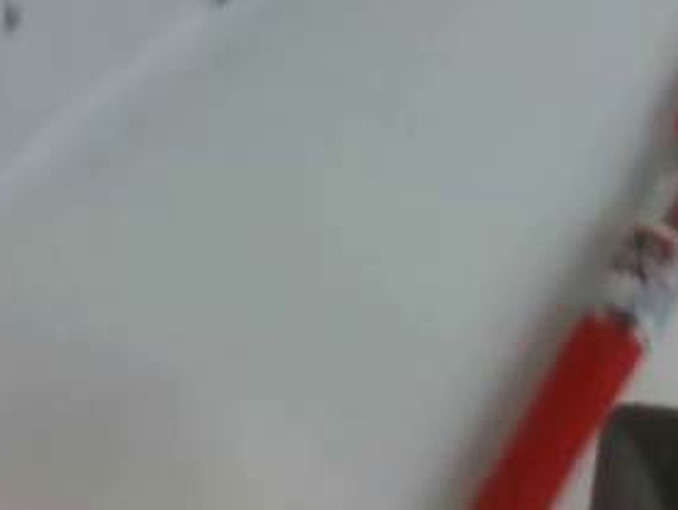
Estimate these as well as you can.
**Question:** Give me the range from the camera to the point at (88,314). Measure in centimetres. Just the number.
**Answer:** 24.4

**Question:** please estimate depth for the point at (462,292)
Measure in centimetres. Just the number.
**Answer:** 25.9

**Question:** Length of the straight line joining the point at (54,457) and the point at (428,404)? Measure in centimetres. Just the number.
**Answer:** 6.4

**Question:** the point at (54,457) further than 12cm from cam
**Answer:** yes

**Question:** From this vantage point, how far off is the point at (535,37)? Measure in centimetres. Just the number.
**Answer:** 26.6

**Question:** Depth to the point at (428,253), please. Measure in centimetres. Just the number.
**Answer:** 25.9

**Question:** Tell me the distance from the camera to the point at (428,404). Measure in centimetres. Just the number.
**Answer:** 25.6

